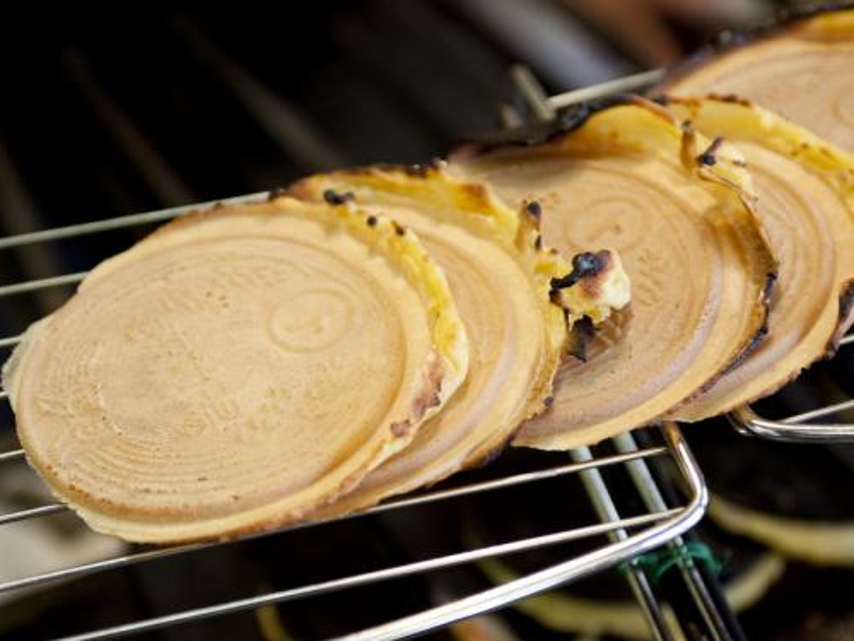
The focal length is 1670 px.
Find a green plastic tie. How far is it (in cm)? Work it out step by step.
Pixel: (673, 559)
Edge pixels: (620, 566), (716, 558)
Size in the image = sqrt((716 - 620)**2 + (566 - 558)**2) = 96 px
Real size ~ 2.3 cm
Depth = focal length * real size / size in the image = 1670 * 2.3 / 96 = 40.0 cm
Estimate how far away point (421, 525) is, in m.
0.500
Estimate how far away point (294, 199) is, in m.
0.440
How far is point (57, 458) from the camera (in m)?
0.393
